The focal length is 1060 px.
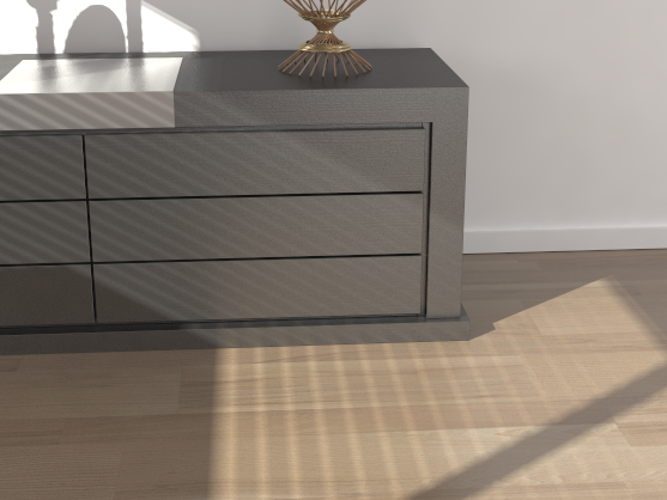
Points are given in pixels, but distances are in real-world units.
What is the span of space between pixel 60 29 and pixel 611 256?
1.65 meters

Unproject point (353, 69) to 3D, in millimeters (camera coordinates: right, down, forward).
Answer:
(49, -430, 2510)

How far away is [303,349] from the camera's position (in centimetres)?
248

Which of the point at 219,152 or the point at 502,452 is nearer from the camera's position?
the point at 502,452

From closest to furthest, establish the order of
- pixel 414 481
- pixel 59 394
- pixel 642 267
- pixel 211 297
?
pixel 414 481
pixel 59 394
pixel 211 297
pixel 642 267

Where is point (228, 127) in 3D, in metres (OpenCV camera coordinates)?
(-0.23, -0.27, 2.34)

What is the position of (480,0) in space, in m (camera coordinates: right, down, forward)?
(0.40, -0.67, 2.82)

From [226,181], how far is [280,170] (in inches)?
4.8

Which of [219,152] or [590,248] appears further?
[590,248]

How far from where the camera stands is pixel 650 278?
2.90m

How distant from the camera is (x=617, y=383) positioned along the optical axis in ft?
7.66

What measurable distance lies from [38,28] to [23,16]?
5cm

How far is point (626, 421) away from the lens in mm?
2182

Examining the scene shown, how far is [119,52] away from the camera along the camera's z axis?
279 centimetres

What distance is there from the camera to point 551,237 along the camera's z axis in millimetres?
3064

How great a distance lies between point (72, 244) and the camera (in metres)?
2.39

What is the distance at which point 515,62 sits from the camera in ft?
9.49

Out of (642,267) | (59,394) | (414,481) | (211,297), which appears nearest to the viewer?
(414,481)

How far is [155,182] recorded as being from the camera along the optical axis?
2349 mm

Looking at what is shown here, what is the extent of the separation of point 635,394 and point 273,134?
0.95 meters

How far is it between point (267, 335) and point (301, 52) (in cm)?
67

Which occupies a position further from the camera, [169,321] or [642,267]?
[642,267]

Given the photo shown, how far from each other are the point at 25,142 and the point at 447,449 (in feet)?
3.61
